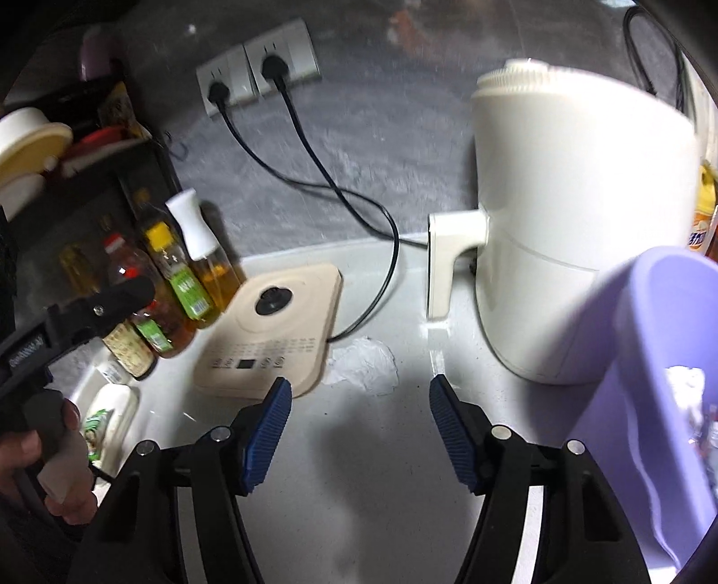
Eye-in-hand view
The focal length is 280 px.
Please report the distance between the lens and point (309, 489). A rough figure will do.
That's 0.19 meters.

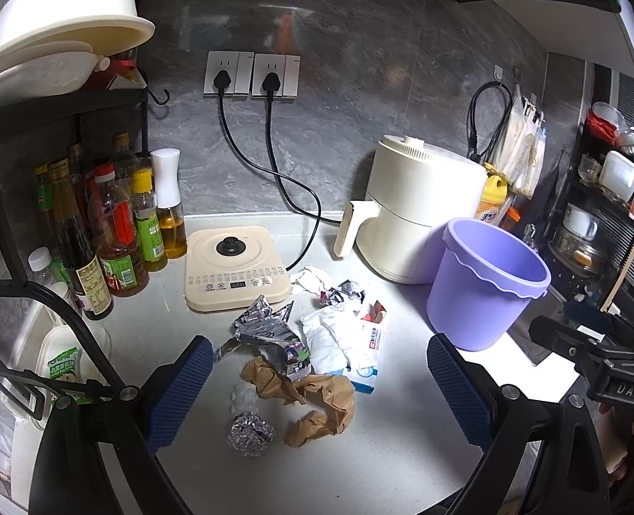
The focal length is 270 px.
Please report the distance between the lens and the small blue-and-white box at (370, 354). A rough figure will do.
That's 0.33 meters.

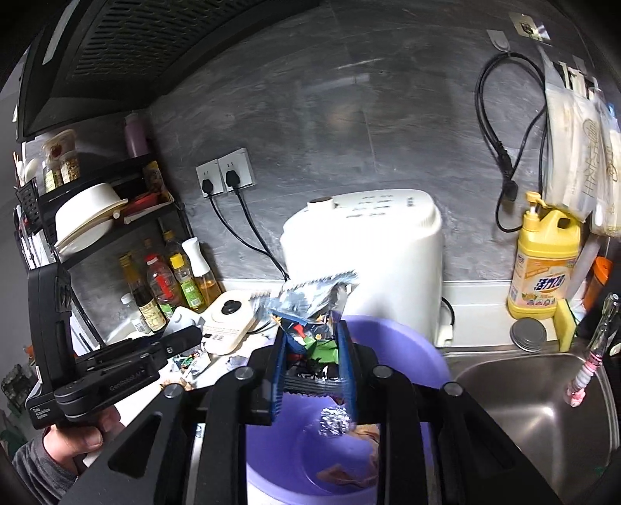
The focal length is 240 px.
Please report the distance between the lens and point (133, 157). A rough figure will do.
That's 0.48 meters.

